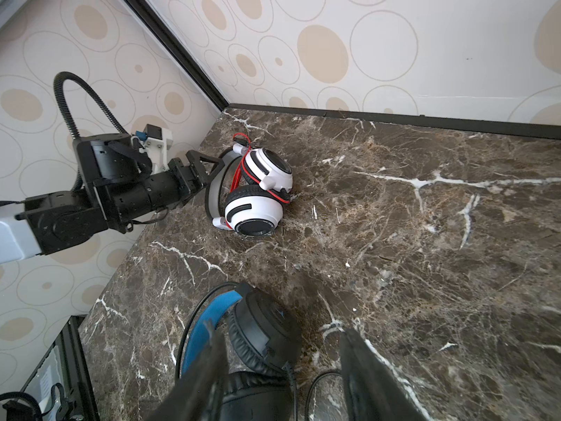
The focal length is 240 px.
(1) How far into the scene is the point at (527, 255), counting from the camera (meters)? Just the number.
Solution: 0.246
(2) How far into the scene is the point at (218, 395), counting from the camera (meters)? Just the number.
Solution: 0.086
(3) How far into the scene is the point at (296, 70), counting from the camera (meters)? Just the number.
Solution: 0.488
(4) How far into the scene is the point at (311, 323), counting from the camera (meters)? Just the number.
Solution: 0.331
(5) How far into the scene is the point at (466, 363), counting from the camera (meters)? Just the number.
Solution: 0.237
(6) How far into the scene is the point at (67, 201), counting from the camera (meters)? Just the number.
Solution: 0.305
